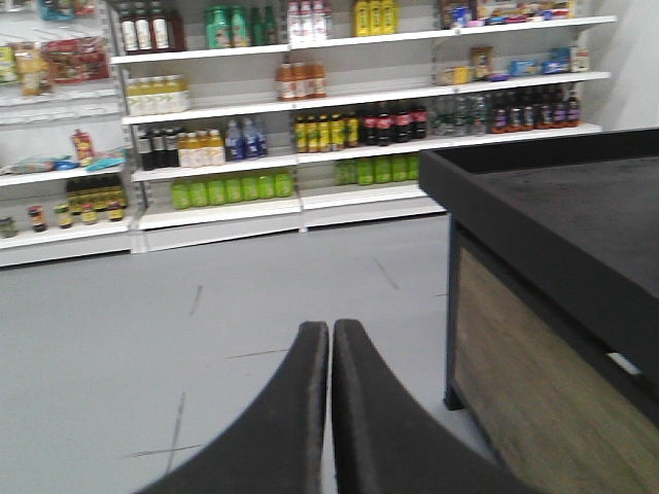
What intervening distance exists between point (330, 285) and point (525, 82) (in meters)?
1.616

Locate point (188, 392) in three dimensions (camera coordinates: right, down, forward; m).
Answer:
(-0.428, 0.506, 1.600)

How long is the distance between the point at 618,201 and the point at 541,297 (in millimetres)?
284

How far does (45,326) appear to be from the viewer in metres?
2.063

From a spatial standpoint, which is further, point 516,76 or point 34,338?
point 516,76

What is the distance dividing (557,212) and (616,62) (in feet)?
8.244

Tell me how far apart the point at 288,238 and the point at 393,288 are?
82.8cm

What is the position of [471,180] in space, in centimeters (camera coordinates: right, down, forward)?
(27.4, -9.5, 96.8)

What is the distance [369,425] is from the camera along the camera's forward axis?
75 millimetres

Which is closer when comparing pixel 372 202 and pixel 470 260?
pixel 470 260

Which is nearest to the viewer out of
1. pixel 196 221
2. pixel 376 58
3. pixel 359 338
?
pixel 359 338

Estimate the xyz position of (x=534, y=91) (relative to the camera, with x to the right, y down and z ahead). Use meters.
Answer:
(1.209, -0.812, 2.973)

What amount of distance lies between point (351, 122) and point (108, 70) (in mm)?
1337

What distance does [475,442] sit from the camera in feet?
4.325

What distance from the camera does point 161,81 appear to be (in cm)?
257.7

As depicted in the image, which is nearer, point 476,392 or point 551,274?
point 551,274

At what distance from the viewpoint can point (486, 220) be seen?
91.8 centimetres

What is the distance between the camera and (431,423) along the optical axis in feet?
0.252

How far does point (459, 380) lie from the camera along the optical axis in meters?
1.336

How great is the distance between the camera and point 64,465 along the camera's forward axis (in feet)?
4.420

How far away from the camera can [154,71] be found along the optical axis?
9.160 feet

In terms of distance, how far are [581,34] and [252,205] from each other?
2.181 metres

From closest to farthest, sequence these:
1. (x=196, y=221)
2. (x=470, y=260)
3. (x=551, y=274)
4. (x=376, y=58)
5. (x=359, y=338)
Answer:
(x=359, y=338) < (x=551, y=274) < (x=470, y=260) < (x=196, y=221) < (x=376, y=58)
